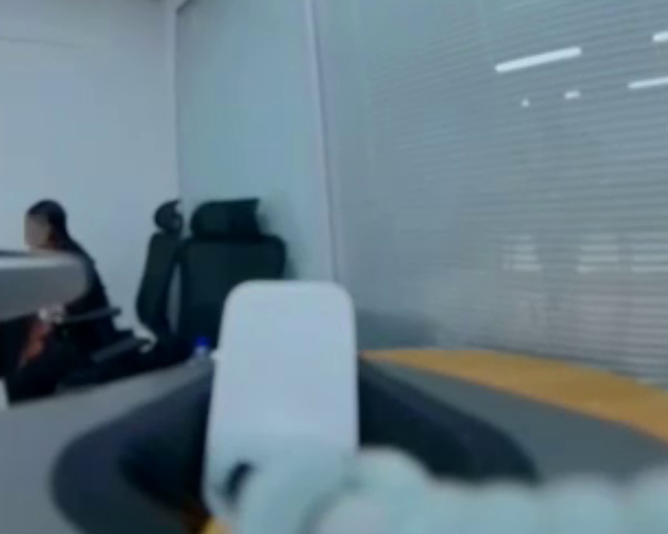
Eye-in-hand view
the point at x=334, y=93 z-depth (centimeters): 94.4
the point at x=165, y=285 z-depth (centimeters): 142.7
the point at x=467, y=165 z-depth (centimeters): 75.6
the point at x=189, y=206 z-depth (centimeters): 162.5
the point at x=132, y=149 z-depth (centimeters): 159.3
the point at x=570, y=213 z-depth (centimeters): 63.5
